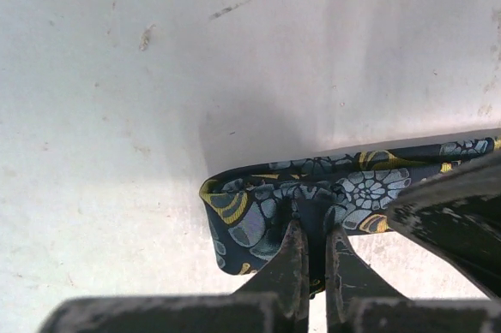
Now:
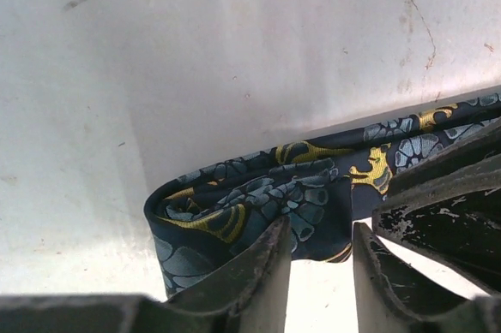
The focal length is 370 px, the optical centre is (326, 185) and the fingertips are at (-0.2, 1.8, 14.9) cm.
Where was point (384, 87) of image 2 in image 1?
[466, 109]
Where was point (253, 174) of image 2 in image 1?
[336, 174]
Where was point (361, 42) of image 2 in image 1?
[451, 66]
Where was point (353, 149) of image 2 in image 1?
[427, 162]
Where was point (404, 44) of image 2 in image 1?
[491, 72]
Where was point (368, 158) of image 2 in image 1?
[439, 172]
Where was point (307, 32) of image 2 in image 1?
[404, 52]
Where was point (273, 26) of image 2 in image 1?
[375, 45]
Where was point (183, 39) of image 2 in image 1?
[297, 50]
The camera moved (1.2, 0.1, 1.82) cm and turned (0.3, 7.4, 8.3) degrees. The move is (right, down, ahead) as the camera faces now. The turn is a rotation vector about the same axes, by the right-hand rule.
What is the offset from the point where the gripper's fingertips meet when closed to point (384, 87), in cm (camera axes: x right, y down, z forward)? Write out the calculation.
Same point in image 1: (466, 109)
Lens distortion: small
Without the rotation = (466, 109) rotated by (-0.3, -7.4, -8.3) degrees = (402, 98)
Shift in x = 402 − 384 = 18 px
Pixels from centre = 402 − 326 = 76 px
Depth = (focal length × move right − pixels from centre × move ahead) ÷ shift = (370 × 1.2 − 76 × 1.82) ÷ 18 = (444 − 138.32) ÷ 18 = 305.68 ÷ 18 = 17.0 cm
Right of the camera = (x − centre x) × depth ÷ focal length = (384 − 326) × 17.0 ÷ 370 = 2.7 cm
Down from the camera = (y − centre y) × depth ÷ focal length = (87 − 185) × 17.0 ÷ 370 = -4.5 cm
Offset = (right, down, depth) − fingertips = (2.7, -4.5, 17.0) − (-0.2, 1.8, 14.9) = (2.9, -6.3, 2.1) cm
Between the fingers? no
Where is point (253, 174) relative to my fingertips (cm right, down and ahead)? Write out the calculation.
Same point in image 1: (336, 174)
Lens distortion: small
Without the rotation = (336, 174) rotated by (-0.3, -7.4, -8.3) degrees = (287, 178)
Shift in x = 287 − 253 = 34 px
Pixels from centre = 287 − 326 = -39 px
Depth = (focal length × move right − pixels from centre × move ahead) ÷ shift = (370 × 1.2 − (-39) × 1.82) ÷ 34 = (444 − (-70.98)) ÷ 34 = 514.98 ÷ 34 = 15.1 cm
Right of the camera = (x − centre x) × depth ÷ focal length = (253 − 326) × 15.1 ÷ 370 = -3.0 cm
Down from the camera = (y − centre y) × depth ÷ focal length = (174 − 185) × 15.1 ÷ 370 = -0.4 cm
Offset = (right, down, depth) − fingertips = (-3.0, -0.4, 15.1) − (-0.2, 1.8, 14.9) = (-2.8, -2.2, 0.2) cm
Between the fingers? no
